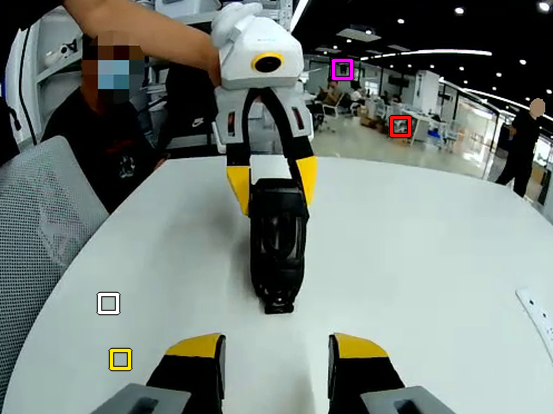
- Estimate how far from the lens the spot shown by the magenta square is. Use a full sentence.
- The estimated depth of the spot shown by the magenta square from the camera is 494.2 cm.
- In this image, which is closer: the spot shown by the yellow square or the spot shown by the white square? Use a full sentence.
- Between the spot shown by the yellow square and the spot shown by the white square, the one that comes first in depth is the spot shown by the yellow square.
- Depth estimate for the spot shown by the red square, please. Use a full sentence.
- Seen from the camera, the spot shown by the red square lies at a depth of 409.3 cm.
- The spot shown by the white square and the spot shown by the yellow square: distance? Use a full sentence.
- The vector from the spot shown by the white square to the spot shown by the yellow square has a length of 6.5 cm.
